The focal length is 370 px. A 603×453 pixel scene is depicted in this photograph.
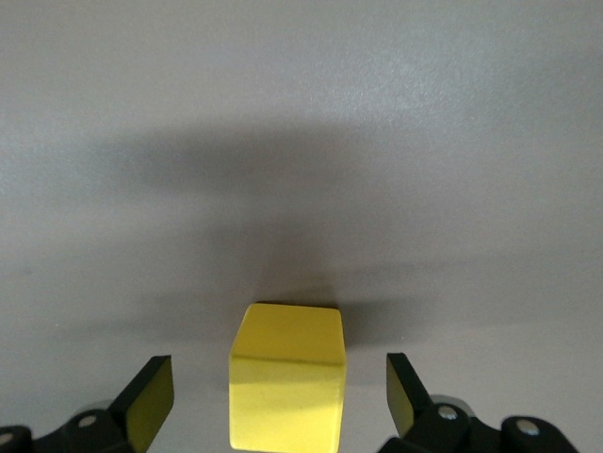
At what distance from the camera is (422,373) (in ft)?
0.665

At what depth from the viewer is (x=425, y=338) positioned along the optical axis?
197mm

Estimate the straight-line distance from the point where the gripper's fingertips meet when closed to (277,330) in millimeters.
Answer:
14

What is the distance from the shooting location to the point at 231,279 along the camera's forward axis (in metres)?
0.194

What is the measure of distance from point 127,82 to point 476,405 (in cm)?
25.1

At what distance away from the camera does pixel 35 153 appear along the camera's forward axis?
181mm

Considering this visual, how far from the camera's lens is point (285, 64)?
0.165 meters

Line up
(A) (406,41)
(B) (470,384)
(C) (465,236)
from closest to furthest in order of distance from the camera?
(A) (406,41)
(C) (465,236)
(B) (470,384)

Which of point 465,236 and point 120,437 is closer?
point 120,437

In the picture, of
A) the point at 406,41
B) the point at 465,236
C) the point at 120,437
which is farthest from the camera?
the point at 465,236

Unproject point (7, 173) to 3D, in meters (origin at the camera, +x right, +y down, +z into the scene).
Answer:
(-0.151, -0.028, 0.184)

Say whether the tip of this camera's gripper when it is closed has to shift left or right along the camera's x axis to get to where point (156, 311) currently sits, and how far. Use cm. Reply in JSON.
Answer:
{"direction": "left", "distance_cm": 7.0}

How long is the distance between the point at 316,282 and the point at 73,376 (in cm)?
15.5

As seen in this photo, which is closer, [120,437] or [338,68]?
[120,437]

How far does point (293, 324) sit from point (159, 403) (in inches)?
2.63

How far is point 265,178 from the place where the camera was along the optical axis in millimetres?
179

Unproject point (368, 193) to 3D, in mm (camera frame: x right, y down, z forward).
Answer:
(32, -17, 178)

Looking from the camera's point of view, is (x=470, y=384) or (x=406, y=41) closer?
(x=406, y=41)

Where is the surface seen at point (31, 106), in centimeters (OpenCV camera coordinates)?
(-13.2, -5.9, 17.5)

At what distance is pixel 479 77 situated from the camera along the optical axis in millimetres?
163

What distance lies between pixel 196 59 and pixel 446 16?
0.112 metres

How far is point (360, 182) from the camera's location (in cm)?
17.7

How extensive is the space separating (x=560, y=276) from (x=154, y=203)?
210mm

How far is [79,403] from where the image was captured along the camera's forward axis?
0.218 metres

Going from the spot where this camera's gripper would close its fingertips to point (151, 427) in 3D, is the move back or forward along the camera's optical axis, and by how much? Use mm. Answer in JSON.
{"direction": "back", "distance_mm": 35}

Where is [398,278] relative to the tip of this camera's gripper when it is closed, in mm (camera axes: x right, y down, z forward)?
(60, -33, 25)
